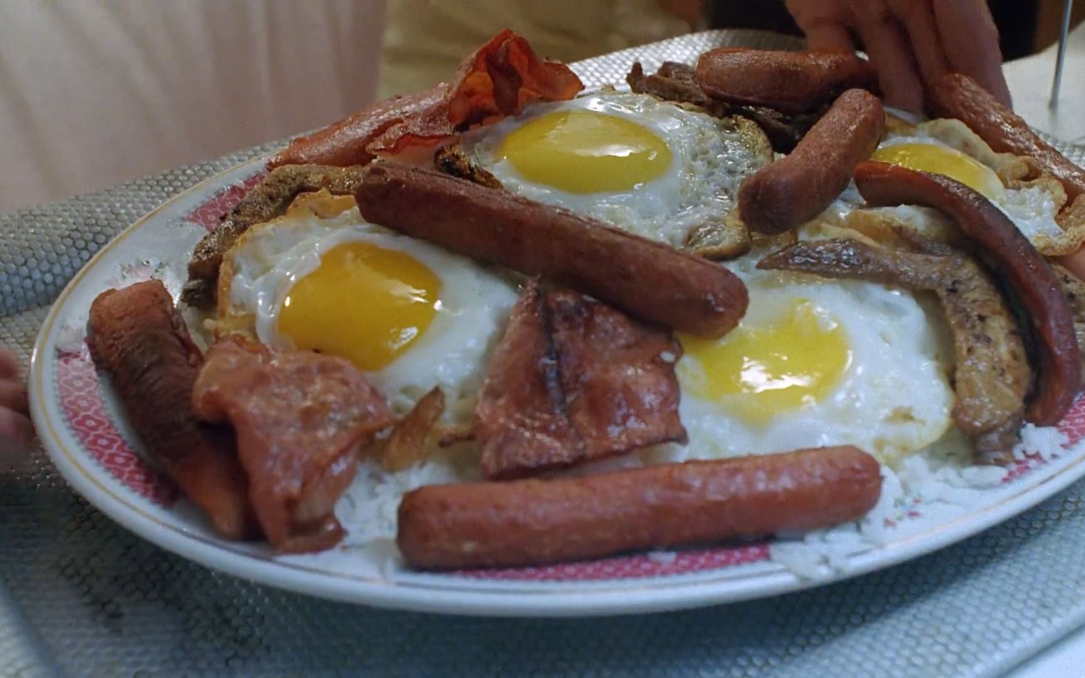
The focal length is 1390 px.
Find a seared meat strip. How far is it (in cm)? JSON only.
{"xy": [968, 326], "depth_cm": 38.5}
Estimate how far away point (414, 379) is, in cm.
37.0
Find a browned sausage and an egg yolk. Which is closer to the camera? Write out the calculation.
Browned sausage: at (634, 509), depth ≈ 33.1 cm
Egg yolk: at (585, 152), depth ≈ 44.2 cm
Depths: 33.1 < 44.2
Answer: browned sausage
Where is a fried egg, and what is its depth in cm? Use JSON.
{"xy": [623, 161], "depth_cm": 44.0}
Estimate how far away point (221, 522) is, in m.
0.337
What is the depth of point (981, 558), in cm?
36.7
